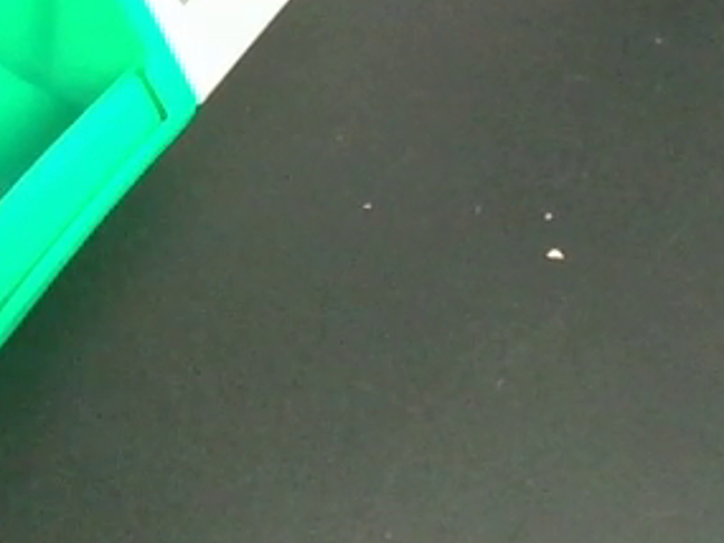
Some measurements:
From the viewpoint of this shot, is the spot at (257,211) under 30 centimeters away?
No

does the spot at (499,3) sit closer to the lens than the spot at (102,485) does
No

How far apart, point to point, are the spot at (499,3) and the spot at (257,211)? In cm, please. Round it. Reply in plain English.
The spot at (257,211) lies at a distance from the spot at (499,3) of about 17 centimeters.

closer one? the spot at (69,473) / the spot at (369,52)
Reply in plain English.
In the depth comparison of the spot at (69,473) and the spot at (369,52), the closer one is the spot at (69,473).

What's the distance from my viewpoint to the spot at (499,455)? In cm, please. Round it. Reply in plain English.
The camera is separated from the spot at (499,455) by 35 centimeters.

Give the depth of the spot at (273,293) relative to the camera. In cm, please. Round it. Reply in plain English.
The distance between the lens and the spot at (273,293) is 36 centimeters.

